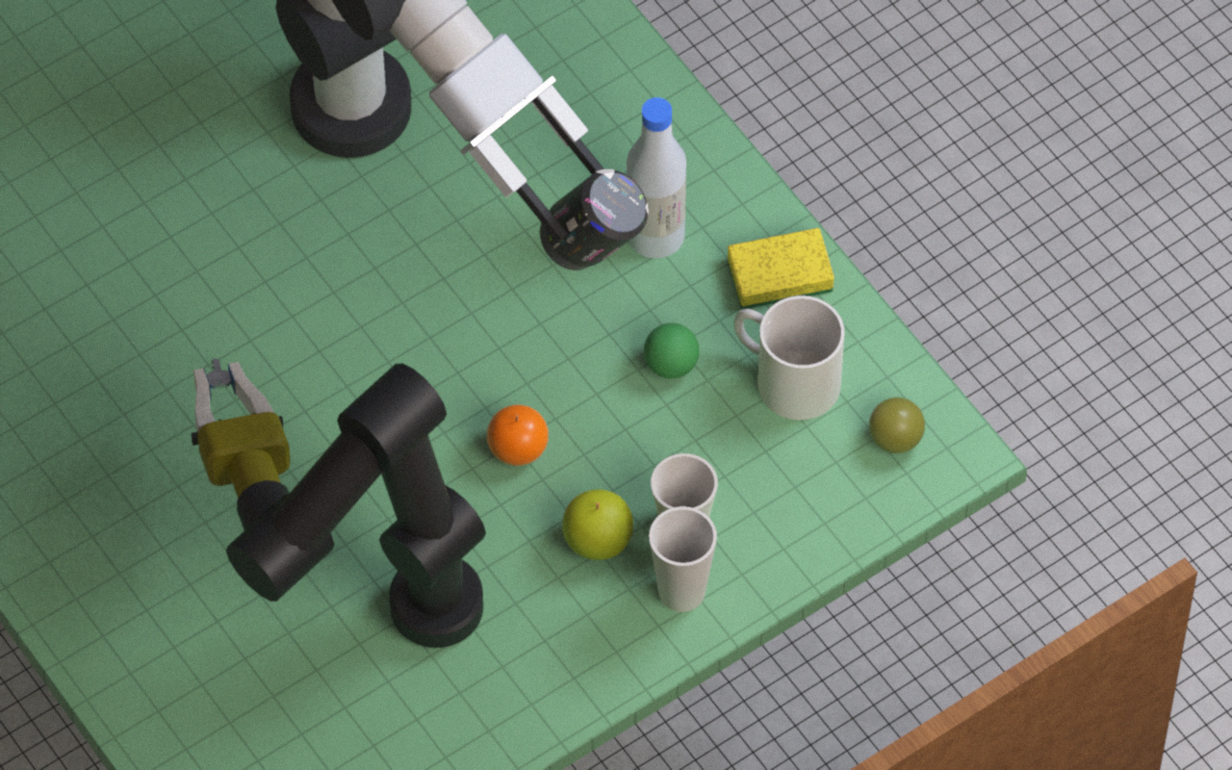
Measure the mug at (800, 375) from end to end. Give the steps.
True size ≈ 12.5 cm
Edges: (781, 300), (812, 418)
Size in pixels = √((812 − 781)² + (418 − 300)²) = 122 px
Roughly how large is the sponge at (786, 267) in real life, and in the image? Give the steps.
True size ≈ 10.0 cm
Edges: (733, 278), (828, 259)
Size in pixels = √((828 − 733)² + (278 − 259)²) = 97 px
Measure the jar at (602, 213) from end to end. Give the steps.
True size ≈ 11.6 cm
Edges: (548, 255), (639, 185)
Size in pixels = √((639 − 548)² + (255 − 185)²) = 115 px
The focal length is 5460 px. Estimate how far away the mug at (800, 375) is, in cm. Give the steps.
Distance = focal length × true size / size in pixels = 5460 × 12.5 / 122 = 559.4 cm
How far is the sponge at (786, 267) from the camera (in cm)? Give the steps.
Distance = focal length × true size / size in pixels = 5460 × 10.0 / 97 = 562.9 cm
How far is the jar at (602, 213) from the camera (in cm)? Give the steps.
Distance = focal length × true size / size in pixels = 5460 × 11.6 / 115 = 550.7 cm
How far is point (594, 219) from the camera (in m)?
5.17
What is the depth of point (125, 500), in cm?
547.3
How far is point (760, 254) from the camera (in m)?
5.59
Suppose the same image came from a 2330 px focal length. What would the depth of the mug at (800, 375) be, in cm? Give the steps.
Distance = focal length × true size / size in pixels = 2330 × 12.5 / 122 = 238.7 cm
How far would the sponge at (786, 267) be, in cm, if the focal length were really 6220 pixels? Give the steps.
Distance = focal length × true size / size in pixels = 6220 × 10.0 / 97 = 641.2 cm
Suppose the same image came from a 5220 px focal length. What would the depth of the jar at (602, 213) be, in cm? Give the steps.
Distance = focal length × true size / size in pixels = 5220 × 11.6 / 115 = 526.5 cm
